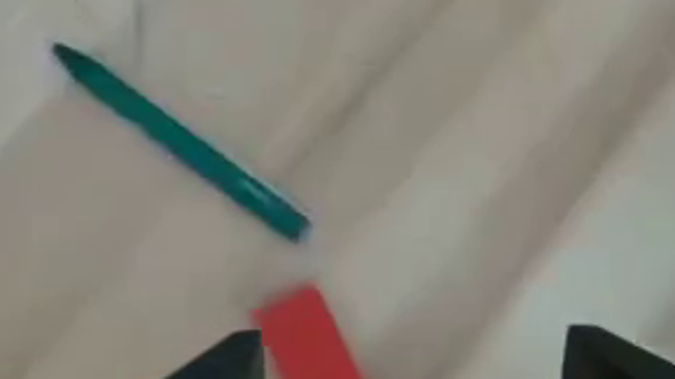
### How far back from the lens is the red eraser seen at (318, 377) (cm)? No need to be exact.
Approximately 21cm

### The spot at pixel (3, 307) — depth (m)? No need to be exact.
Approximately 0.20m

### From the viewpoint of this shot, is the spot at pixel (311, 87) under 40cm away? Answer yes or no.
Yes

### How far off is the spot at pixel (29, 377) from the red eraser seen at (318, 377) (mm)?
Approximately 78mm

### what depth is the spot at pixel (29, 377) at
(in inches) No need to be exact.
Approximately 8in

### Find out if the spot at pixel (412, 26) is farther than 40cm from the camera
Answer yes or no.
No

